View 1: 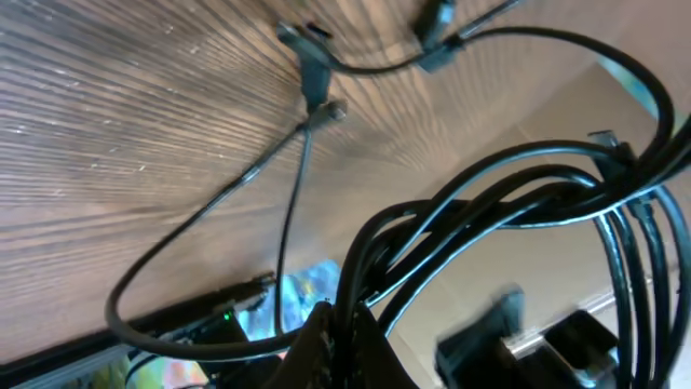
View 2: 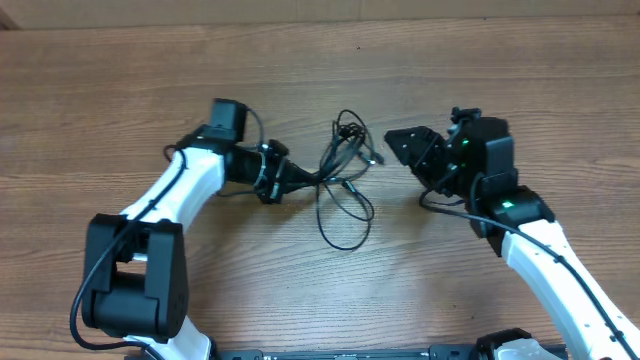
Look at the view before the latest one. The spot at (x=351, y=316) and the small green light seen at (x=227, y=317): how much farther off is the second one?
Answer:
roughly 0.378 metres
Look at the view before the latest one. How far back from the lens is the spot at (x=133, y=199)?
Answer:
roughly 0.182 metres
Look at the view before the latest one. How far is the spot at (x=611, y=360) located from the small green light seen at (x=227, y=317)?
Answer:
roughly 0.410 metres
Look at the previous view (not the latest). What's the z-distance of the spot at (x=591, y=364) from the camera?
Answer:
roughly 0.259 metres
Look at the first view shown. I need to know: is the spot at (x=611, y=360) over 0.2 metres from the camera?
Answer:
yes
